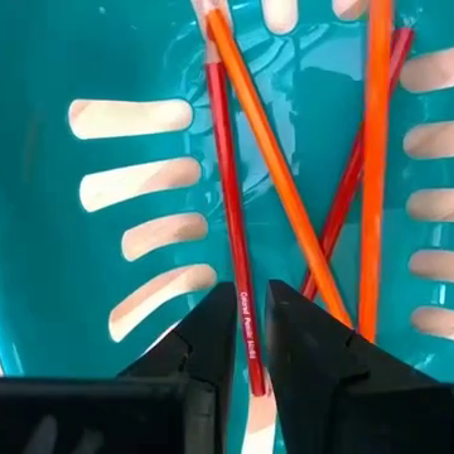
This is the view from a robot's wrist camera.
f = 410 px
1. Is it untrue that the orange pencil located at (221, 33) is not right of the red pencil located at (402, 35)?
No
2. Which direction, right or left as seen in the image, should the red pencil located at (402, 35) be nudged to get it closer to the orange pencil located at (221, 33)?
Left
